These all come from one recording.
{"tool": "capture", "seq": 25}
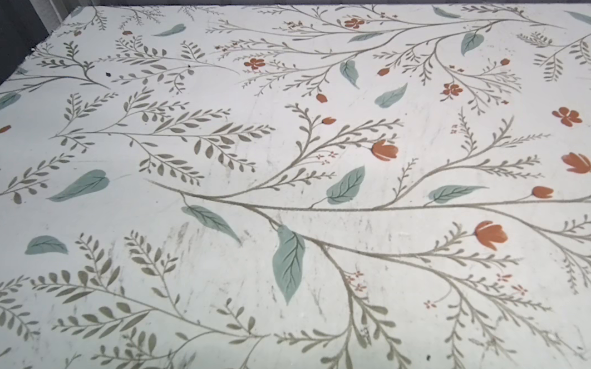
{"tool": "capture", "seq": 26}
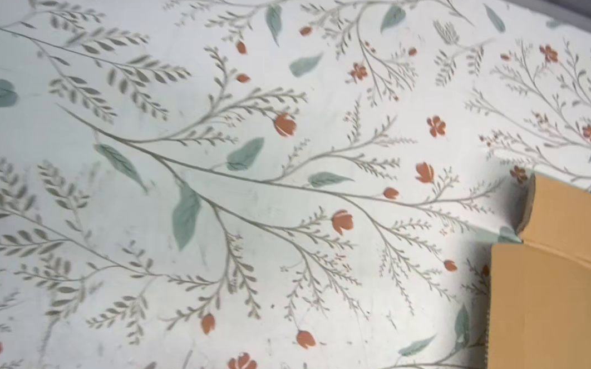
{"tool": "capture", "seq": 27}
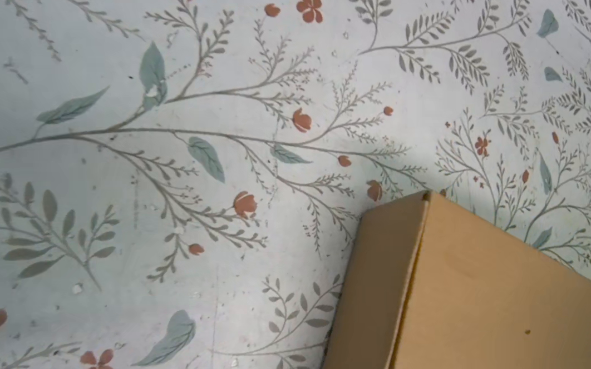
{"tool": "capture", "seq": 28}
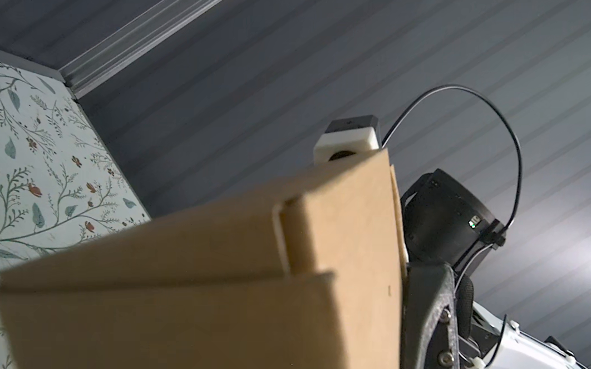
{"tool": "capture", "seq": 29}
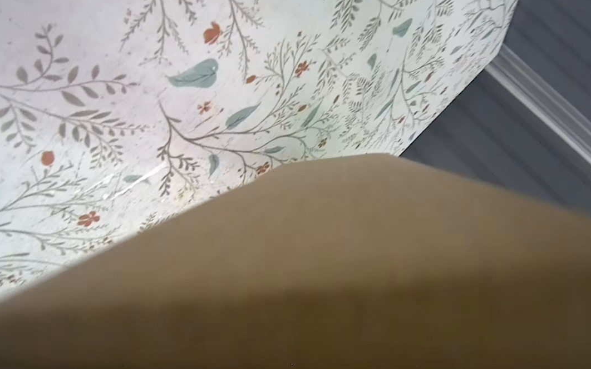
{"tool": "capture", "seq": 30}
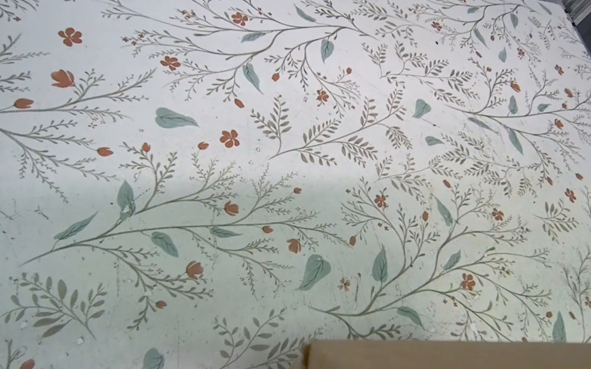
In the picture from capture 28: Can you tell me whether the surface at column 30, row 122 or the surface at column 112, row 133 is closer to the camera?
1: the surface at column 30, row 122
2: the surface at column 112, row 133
1: the surface at column 30, row 122
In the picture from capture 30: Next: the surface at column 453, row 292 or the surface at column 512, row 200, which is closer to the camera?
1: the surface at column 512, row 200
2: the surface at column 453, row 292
2: the surface at column 453, row 292
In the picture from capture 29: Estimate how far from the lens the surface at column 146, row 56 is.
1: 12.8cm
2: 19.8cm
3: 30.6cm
2: 19.8cm
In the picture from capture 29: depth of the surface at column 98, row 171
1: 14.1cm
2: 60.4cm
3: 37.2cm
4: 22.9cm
4: 22.9cm
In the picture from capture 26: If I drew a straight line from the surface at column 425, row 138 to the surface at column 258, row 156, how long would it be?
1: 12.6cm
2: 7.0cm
1: 12.6cm
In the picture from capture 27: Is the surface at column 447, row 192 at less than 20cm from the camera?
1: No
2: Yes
1: No
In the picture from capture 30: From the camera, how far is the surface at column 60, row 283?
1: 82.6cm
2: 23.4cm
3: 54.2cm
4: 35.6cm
2: 23.4cm
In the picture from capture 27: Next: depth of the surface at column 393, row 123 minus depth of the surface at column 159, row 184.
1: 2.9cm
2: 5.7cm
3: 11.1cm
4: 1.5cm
2: 5.7cm
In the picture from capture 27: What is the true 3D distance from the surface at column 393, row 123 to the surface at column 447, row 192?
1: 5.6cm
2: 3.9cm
1: 5.6cm
